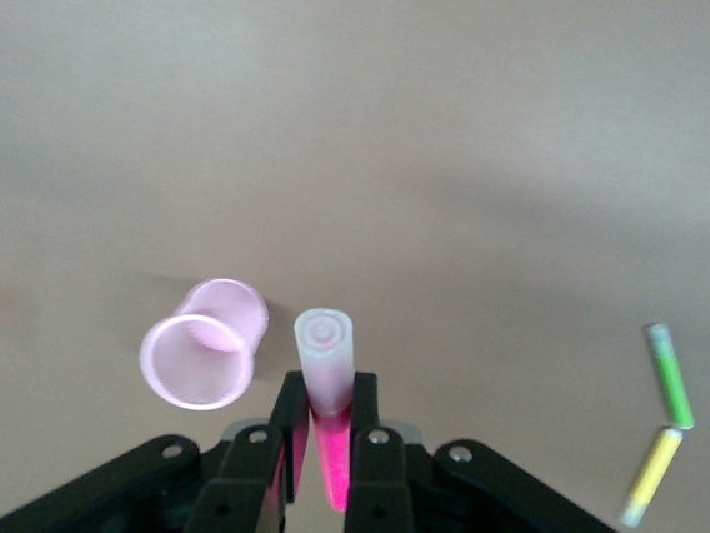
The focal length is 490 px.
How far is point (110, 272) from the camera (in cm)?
48.7
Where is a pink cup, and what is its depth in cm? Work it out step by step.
Pixel: (196, 354)
Endpoints: (160, 395), (262, 299)
Apparent size = sqrt((262 - 160)^2 + (395 - 299)^2) = 140 px
Actual size: about 12.9 cm
Depth = focal length * actual size / apparent size = 490 * 12.9 / 140 = 45.1 cm
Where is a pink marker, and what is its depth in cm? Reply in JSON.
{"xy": [324, 332], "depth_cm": 13.4}
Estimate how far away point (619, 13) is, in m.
0.43
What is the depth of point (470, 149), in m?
0.46
